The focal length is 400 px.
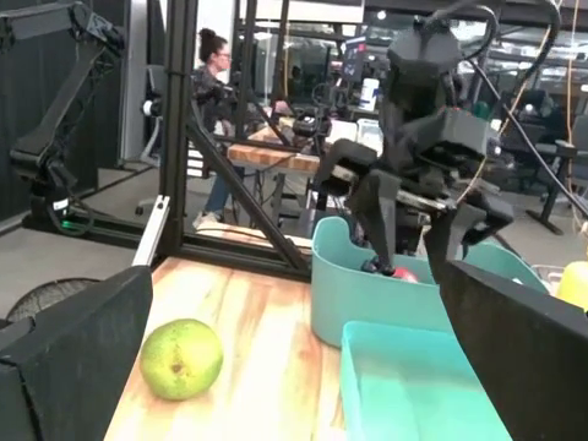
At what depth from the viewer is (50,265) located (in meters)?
2.22

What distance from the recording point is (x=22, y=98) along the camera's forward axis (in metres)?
2.49

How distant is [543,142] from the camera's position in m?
4.02

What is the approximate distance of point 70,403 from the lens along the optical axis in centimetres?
6.8

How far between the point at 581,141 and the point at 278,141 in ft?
11.51

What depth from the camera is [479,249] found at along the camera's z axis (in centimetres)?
59.8

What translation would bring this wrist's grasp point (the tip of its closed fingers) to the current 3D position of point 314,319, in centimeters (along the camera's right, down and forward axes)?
(2.2, 10.8, 40.3)

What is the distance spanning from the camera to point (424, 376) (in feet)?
1.53

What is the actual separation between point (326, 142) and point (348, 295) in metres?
1.34

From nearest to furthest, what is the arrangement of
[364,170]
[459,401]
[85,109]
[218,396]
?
[364,170] → [218,396] → [459,401] → [85,109]

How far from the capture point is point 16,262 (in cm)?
219.4

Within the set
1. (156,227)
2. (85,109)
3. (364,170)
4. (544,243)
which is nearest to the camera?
(364,170)

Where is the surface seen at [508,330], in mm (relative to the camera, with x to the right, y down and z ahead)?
(44, 23, 85)

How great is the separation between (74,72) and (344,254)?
0.57 metres

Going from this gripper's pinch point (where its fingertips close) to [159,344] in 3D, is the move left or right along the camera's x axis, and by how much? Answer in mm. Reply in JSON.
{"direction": "left", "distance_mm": 131}

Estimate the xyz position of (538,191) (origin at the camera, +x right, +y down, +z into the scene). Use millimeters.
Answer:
(2724, -323, 4606)

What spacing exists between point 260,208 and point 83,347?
56.3 cm

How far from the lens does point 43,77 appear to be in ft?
8.65

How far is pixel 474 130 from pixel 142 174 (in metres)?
4.05

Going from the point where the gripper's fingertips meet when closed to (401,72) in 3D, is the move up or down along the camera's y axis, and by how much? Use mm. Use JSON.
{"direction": "up", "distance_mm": 154}

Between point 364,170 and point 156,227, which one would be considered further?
point 156,227

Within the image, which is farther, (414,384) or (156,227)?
(156,227)

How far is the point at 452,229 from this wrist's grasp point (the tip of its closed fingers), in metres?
0.30

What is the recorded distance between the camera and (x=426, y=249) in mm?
399

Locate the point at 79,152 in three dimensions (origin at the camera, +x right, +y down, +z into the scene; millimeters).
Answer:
(-1759, -556, 3123)

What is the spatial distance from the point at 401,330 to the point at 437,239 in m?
0.12

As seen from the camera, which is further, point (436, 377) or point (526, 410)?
point (436, 377)
